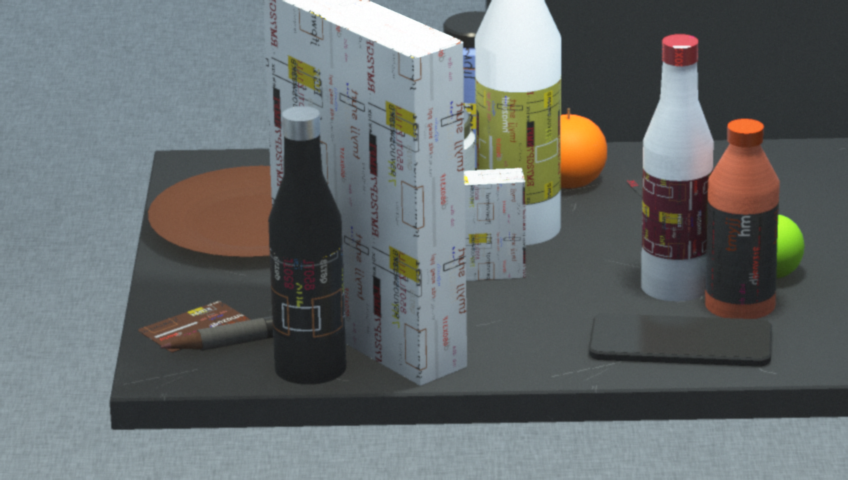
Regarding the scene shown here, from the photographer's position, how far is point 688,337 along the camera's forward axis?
2597 mm

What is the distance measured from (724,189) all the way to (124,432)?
167.3 centimetres

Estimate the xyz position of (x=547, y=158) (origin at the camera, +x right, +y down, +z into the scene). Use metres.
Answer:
(0.110, -0.073, 2.755)

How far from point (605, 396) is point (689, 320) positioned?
0.436 feet

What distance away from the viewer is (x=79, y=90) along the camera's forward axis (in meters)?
5.171

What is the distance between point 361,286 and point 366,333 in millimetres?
42

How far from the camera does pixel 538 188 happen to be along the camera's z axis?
9.060ft

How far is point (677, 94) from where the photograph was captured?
260.7 cm

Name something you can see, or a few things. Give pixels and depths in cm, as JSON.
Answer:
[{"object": "box", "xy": [495, 224], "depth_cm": 269.6}, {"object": "marker", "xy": [225, 335], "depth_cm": 260.3}]

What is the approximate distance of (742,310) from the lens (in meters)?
2.637

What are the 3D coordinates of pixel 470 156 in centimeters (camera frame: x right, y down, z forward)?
(4.1, -7.4, 274.3)

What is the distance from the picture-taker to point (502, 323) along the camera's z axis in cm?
264.4

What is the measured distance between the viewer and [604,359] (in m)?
2.578

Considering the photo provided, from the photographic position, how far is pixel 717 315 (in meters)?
2.650

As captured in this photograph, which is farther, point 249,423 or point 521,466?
point 521,466

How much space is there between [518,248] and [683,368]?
21.9 cm

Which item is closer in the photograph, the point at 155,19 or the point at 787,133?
the point at 787,133

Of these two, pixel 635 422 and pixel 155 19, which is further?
pixel 155 19
